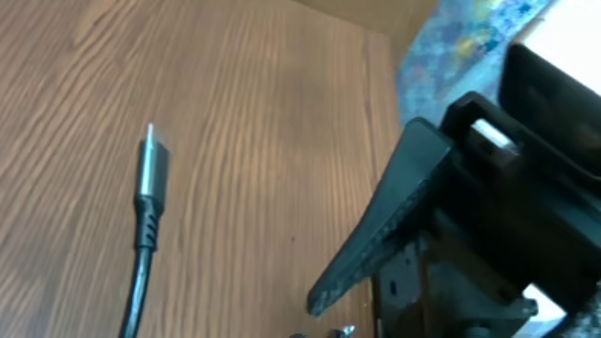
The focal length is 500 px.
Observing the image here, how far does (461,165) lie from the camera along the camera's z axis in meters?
0.193

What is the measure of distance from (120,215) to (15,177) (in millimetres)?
96

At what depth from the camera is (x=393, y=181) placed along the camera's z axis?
0.583 feet

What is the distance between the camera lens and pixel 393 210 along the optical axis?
0.570 ft

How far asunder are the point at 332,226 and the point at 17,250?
0.977ft

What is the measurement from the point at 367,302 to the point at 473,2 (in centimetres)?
56.6

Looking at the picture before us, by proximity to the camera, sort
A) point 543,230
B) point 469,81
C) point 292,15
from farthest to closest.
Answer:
point 469,81 → point 292,15 → point 543,230

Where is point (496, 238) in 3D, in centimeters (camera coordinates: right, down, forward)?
(8.0, 2.8, 19.4)

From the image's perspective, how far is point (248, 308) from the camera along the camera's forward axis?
1.495 feet

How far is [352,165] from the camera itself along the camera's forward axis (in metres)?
0.621

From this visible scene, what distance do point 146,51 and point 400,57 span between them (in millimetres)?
450

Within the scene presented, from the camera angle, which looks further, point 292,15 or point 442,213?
point 292,15

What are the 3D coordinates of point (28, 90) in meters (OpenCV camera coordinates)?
(-0.276, -0.079, 0.523)

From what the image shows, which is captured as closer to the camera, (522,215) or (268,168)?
(522,215)

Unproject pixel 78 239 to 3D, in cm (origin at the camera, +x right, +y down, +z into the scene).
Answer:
(-19.3, 6.2, 44.2)

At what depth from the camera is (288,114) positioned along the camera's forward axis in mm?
636

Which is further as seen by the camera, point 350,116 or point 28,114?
point 350,116

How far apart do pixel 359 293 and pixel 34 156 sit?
34.1cm

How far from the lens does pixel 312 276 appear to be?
50.0 centimetres

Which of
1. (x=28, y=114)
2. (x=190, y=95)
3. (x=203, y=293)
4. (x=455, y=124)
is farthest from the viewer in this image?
(x=190, y=95)

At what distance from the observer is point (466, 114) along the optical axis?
0.627ft

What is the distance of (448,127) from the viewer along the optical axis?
191 mm

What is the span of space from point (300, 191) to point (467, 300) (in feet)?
0.851
